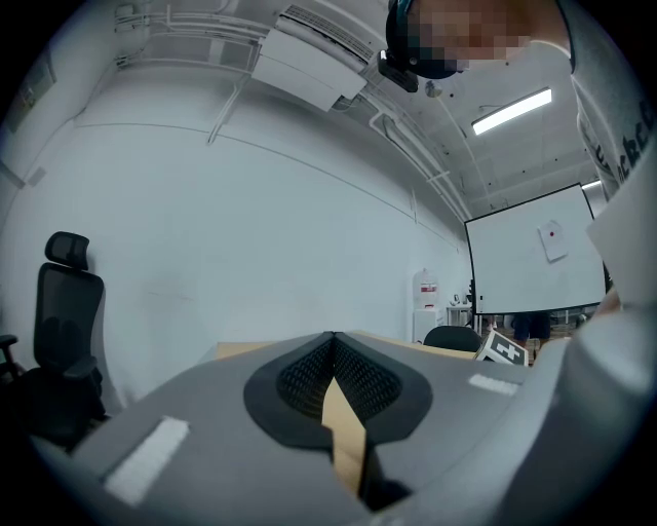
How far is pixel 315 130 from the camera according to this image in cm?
124.1

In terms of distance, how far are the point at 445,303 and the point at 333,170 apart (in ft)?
8.537

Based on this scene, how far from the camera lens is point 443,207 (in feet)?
9.626

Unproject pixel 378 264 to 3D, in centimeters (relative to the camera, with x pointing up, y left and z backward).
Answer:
(-3.6, -44.9, -138.1)

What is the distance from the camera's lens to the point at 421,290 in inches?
60.76

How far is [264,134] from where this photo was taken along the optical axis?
95.4cm

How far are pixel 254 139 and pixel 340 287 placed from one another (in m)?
1.285

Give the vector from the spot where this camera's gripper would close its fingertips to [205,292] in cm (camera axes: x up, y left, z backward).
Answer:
(-11.0, 64.4, -55.7)

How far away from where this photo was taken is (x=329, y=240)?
3.697 feet

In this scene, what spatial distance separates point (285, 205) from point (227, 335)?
2.807 feet

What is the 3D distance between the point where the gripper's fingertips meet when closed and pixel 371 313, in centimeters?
125.2

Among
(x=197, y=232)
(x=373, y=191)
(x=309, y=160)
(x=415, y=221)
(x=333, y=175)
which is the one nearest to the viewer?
(x=197, y=232)

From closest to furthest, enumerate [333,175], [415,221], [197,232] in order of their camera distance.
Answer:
[197,232], [333,175], [415,221]

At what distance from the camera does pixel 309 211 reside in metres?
1.077

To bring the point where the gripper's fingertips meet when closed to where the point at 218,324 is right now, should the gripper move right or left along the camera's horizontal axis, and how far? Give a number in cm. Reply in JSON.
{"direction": "left", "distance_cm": 58.8}

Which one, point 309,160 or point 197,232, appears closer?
point 197,232

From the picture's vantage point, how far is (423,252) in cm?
193.8

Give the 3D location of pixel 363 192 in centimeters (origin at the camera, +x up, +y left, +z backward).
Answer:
(67.2, -34.1, -143.5)

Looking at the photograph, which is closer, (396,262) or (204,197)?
(204,197)

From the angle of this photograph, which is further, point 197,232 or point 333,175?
point 333,175

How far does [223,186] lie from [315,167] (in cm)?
72.9

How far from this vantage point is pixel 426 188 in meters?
2.499

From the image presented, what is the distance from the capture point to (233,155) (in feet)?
2.689

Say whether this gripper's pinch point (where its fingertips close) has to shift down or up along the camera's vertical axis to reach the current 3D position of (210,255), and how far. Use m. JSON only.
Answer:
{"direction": "up", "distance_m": 0.082}

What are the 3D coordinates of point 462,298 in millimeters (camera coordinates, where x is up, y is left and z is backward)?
(-866, -3043, -2847)

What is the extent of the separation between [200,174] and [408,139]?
1.918 metres

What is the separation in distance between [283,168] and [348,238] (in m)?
0.727
